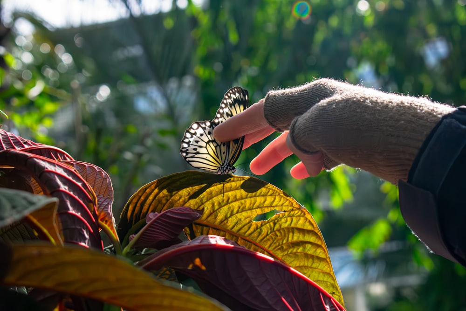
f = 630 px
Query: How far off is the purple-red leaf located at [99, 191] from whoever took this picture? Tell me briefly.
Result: Estimated at 52.8 centimetres.
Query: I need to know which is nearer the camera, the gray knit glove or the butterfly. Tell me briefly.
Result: Looks like the gray knit glove.
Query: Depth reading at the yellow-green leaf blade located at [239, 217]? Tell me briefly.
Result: Looks like 53.8 centimetres.
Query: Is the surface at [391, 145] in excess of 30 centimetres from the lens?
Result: Yes
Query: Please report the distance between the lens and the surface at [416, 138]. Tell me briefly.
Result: I'd estimate 51.1 centimetres.
